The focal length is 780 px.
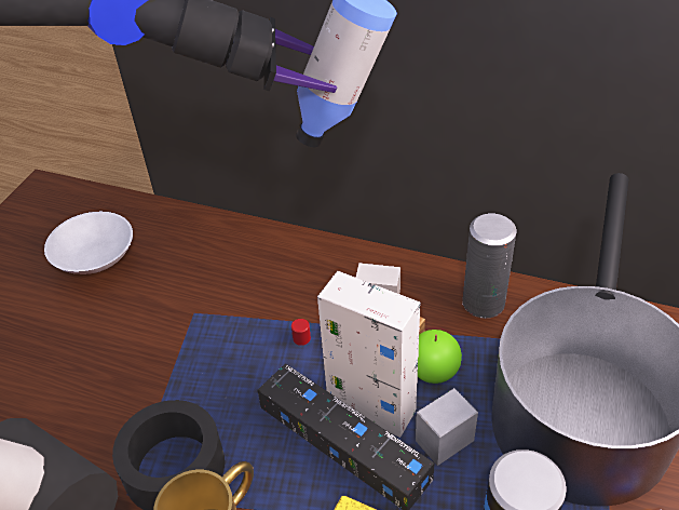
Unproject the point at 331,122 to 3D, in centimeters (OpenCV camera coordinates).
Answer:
(-0.8, -14.5, 84.9)

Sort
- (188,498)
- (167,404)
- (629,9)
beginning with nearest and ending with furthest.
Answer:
(188,498) → (167,404) → (629,9)

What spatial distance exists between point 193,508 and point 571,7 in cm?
77.7

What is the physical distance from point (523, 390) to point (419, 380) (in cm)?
11.8

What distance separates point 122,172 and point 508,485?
176.6 cm

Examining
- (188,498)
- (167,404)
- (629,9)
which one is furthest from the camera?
(629,9)

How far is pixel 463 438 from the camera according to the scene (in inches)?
32.10

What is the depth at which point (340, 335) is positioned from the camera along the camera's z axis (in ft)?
2.538

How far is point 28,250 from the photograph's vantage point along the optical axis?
3.560 feet

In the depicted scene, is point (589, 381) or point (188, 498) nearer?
point (188, 498)

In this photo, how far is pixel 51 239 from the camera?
105.7 cm

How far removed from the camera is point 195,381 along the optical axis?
912 millimetres

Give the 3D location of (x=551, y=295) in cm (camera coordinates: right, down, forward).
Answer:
(22.9, 4.4, 83.4)

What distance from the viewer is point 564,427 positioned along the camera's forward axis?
840 millimetres

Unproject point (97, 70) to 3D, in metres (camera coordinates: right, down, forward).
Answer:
(-0.801, -0.610, 2.594)

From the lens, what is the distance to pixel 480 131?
120.8 centimetres

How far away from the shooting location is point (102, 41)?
8.955 feet

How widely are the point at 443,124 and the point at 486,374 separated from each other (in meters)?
0.474

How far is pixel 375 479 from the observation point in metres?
0.786

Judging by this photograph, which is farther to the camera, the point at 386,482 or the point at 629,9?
the point at 629,9

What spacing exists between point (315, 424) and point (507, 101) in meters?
0.596

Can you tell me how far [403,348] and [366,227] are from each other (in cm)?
71.8
